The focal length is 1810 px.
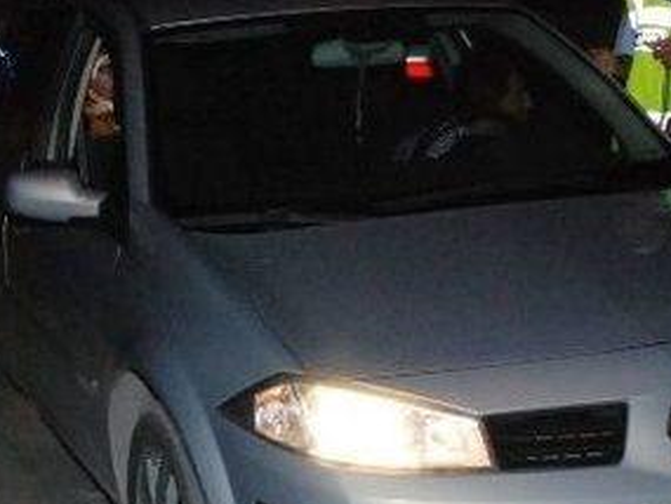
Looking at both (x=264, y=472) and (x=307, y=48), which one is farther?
(x=307, y=48)

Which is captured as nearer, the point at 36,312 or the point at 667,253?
the point at 667,253

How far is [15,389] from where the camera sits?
20.2 ft

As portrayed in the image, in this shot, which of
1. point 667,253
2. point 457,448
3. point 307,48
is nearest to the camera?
point 457,448

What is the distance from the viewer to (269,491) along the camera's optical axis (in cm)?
375

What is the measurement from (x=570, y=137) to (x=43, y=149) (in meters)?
1.57

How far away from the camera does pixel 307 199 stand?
4682 millimetres

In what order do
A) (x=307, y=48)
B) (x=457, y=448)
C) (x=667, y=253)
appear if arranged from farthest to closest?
(x=307, y=48)
(x=667, y=253)
(x=457, y=448)

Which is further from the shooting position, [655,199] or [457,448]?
[655,199]

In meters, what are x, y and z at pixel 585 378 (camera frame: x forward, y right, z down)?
(3.76, 0.51, 0.26)

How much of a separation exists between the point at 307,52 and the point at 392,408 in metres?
1.67

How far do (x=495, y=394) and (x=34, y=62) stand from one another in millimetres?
2624

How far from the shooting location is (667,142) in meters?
5.18

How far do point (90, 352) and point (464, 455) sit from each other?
1.35 m

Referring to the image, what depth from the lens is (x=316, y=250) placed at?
431 centimetres

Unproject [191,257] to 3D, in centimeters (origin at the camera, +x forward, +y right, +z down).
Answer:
(427, -34, 1)

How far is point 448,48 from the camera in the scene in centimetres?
541

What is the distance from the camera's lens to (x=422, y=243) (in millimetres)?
4368

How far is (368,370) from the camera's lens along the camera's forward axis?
376 centimetres

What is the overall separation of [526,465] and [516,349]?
0.27m

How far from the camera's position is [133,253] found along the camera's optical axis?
4.51 meters

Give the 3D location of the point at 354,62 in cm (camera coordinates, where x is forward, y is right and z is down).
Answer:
(514, 5, -54)

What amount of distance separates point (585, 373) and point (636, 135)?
159 centimetres
